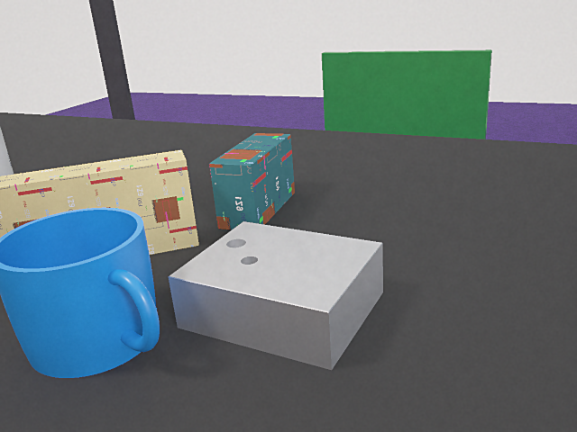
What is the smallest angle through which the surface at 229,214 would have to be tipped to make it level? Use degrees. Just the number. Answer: 90
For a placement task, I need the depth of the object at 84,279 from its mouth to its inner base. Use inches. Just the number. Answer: 3.0
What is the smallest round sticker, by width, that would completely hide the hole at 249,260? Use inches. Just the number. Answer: 0.5
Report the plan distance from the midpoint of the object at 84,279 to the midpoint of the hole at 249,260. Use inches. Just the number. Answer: 4.6
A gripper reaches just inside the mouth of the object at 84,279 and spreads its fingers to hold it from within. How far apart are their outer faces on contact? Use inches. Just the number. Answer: 3.5
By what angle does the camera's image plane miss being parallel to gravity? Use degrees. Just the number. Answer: 23
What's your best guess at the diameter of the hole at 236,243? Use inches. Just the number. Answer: 0.6
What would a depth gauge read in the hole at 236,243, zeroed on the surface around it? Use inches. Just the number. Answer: 0.2
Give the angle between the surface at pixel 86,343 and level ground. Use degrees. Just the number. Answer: 86
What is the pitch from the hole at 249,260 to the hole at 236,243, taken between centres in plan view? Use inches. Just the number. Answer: 1.3
